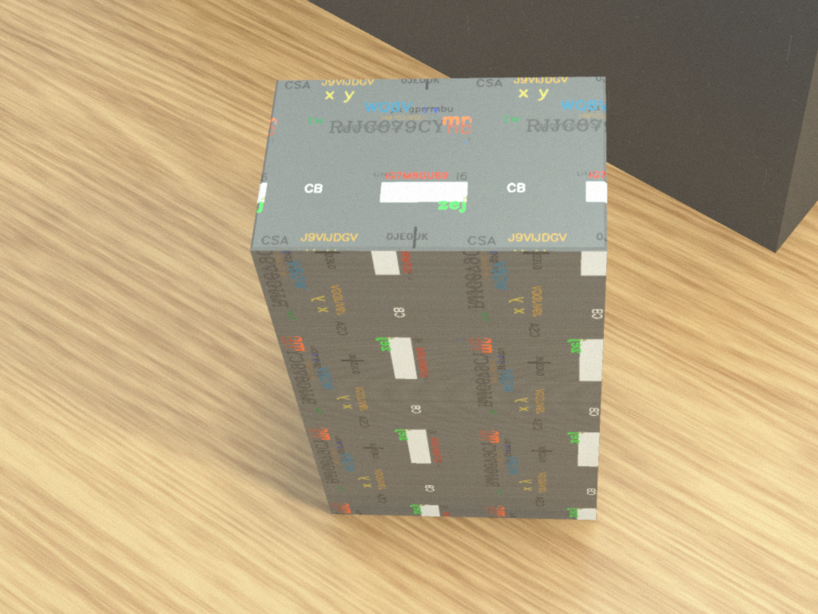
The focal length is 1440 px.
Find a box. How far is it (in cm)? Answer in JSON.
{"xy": [441, 289], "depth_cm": 40.0}
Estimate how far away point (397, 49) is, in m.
0.65
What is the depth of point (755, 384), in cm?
54.3
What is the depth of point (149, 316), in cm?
58.5
